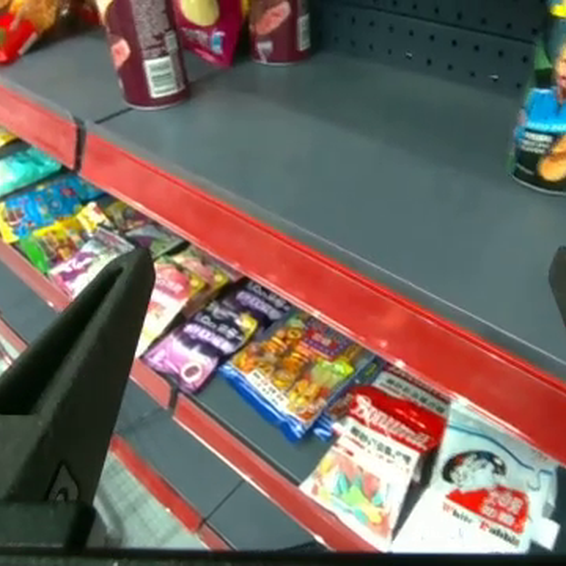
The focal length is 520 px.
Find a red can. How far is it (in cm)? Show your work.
Pixel: (291, 25)
Edge pixels: (250, 32), (308, 32)
Span in the image = 308 − 250 = 58 px
True span ≈ 6.1 cm
Distance = focal length × true span / span in the image = 520 × 6.1 / 58 = 54.7 cm
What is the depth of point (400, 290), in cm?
30.7
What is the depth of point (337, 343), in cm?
76.2
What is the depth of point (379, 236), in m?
0.338
